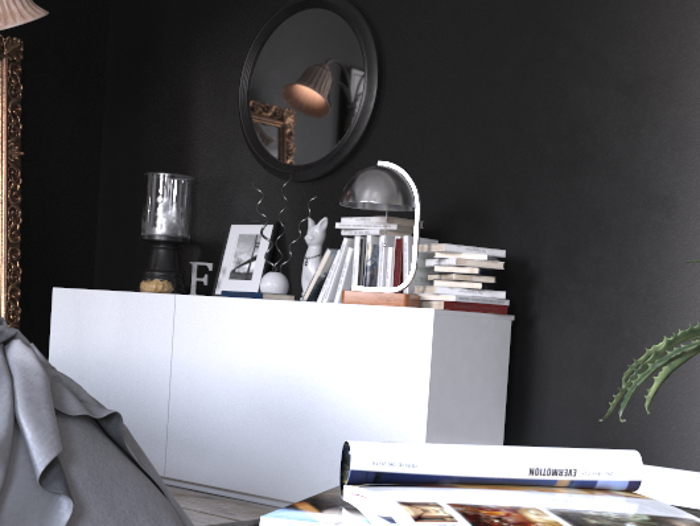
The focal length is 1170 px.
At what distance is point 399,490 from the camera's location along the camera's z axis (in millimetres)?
1071

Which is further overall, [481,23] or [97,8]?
[97,8]

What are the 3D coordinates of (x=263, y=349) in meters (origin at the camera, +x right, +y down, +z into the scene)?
(-0.37, 0.37, 5.02)

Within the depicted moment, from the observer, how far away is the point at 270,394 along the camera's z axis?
498cm

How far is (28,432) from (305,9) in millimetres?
3243

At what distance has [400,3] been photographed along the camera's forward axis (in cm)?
553

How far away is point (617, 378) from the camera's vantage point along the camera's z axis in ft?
15.2

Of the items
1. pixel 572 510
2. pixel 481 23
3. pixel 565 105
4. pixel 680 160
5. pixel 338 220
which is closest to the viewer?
pixel 572 510

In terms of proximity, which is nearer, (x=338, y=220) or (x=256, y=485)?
(x=256, y=485)

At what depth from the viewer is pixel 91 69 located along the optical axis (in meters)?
6.84

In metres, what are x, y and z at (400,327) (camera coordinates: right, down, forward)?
(0.20, 0.25, 4.55)

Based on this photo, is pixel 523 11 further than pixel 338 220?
No

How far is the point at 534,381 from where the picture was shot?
4893mm

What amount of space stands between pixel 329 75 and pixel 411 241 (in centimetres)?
117

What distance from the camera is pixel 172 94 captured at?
6527mm

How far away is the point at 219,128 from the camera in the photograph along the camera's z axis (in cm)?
626

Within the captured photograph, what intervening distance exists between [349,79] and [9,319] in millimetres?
2207

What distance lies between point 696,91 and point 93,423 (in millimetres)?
2602

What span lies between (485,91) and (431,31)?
44cm

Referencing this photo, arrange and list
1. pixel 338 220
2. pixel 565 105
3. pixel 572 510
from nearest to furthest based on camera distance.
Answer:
pixel 572 510
pixel 565 105
pixel 338 220

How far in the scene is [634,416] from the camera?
15.0ft

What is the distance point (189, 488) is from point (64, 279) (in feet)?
6.14

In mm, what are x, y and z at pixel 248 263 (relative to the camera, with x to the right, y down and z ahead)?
(-507, 6, 5951)
